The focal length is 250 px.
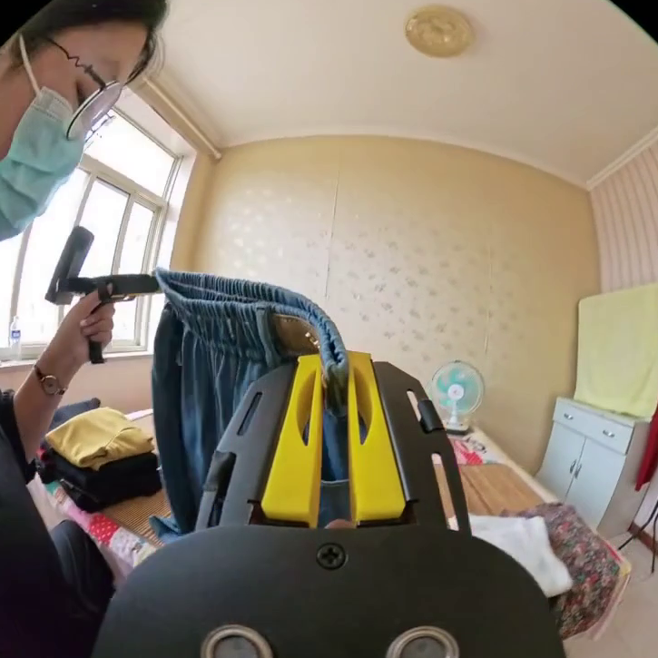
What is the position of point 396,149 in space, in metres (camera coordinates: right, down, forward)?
(0.626, -1.739, 2.103)

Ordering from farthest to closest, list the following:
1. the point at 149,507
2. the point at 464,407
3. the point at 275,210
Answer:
the point at 275,210 > the point at 464,407 > the point at 149,507

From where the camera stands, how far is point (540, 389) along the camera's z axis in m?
1.827

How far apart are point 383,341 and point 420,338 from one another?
315 millimetres

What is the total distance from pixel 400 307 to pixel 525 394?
55.66 inches

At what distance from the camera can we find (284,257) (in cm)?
226.4

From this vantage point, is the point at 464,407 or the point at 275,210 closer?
the point at 464,407

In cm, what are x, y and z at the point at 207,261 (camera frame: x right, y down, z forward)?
(-122.2, -69.9, 240.0)

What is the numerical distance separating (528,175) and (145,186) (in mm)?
3748

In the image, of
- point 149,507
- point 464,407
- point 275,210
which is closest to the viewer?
point 149,507

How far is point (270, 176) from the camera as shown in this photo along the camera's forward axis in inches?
90.57

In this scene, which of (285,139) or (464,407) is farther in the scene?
(285,139)

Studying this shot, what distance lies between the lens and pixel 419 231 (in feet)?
6.775

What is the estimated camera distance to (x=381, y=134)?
6.966 ft

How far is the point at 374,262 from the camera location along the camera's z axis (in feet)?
6.996

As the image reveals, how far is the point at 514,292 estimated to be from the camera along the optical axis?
1.913 m

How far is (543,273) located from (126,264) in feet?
12.481

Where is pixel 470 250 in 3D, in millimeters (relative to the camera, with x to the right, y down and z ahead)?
(1216, -703, 1988)

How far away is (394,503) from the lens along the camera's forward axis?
5.5 cm

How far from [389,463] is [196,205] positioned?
299.7cm

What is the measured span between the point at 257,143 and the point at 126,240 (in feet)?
5.392

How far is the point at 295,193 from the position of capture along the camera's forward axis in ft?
7.400
